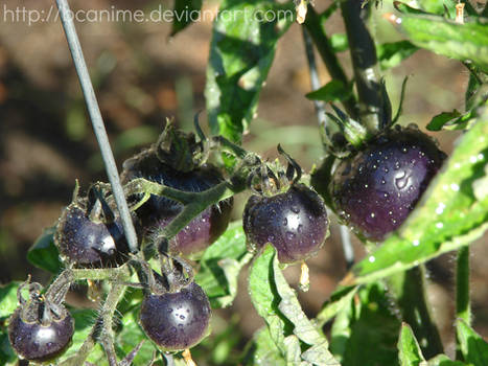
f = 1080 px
When you look at this photo, can you tell me which of the two, the dark purple tomato @ 385,181 or the spot at pixel 391,256, is positioned farther away from the camera that took it? The dark purple tomato @ 385,181
What's the depth to the green calyx @ 180,149 in centimeters? A rough figure will do. 43 centimetres
What's the distance from my viewpoint to the ripening tomato cluster in centimeters? A rough figure will do. 40 centimetres
How far is the spot at pixel 371,311 from where the picture was taken in centimeters? A rough figure will do. 51 centimetres
Depth estimate for the spot at pixel 274,21, please. (in centimeters) A rough figure will do. 48 centimetres
what's the real distance the ripening tomato cluster @ 265,221 to the dark purple tomato @ 385,181
(in centimeters) A rough figure will do. 5 centimetres
